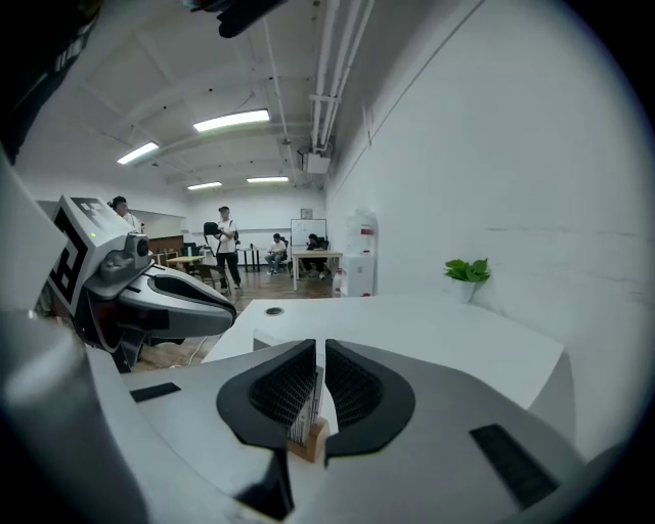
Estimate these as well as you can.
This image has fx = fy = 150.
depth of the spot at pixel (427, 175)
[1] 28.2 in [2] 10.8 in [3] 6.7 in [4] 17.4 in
1
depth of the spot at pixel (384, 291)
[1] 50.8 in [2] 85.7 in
1
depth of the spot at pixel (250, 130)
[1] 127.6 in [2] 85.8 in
2
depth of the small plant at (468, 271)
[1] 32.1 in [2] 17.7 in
2
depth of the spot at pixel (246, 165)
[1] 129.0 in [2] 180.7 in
1
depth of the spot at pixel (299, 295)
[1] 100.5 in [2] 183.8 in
1
